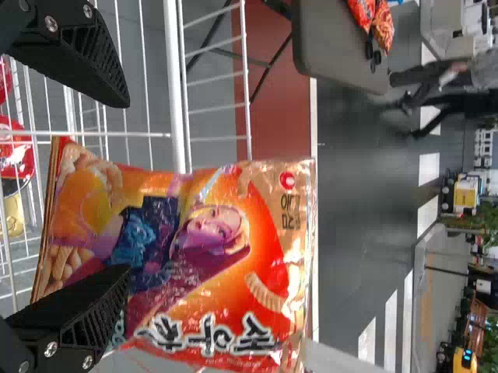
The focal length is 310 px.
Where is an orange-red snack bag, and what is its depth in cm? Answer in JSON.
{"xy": [215, 242], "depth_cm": 19.9}
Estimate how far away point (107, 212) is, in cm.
21.0
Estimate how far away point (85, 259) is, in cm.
20.5
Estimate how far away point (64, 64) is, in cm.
12.2
